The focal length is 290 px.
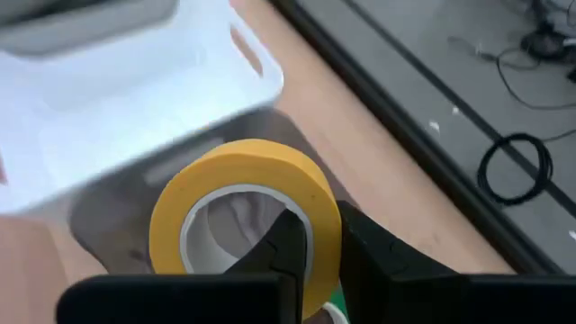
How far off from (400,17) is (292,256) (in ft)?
6.455

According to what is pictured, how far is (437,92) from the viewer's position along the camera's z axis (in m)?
1.444

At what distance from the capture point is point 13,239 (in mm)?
216

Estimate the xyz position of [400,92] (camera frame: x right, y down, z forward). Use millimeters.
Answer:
(548, -346, 1411)

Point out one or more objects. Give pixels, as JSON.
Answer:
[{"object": "yellow tape roll", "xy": [244, 193]}]

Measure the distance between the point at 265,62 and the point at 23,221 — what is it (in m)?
0.224

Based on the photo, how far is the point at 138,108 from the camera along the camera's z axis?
0.913ft

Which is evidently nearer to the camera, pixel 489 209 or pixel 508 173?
pixel 489 209

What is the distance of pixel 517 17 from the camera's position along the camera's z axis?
5.910 feet

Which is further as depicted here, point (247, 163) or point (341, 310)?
point (341, 310)

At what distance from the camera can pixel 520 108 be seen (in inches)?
56.38

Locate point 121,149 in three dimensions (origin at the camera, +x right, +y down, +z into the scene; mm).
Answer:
(-149, -12, 256)

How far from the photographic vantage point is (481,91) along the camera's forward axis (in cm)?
146.7

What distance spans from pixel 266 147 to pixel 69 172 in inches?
8.92

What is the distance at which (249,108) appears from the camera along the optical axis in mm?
197

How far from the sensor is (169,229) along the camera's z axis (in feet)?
0.298

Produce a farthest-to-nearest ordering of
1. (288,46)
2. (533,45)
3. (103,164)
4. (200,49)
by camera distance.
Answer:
1. (533,45)
2. (288,46)
3. (200,49)
4. (103,164)

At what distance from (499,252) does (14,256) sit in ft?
1.266
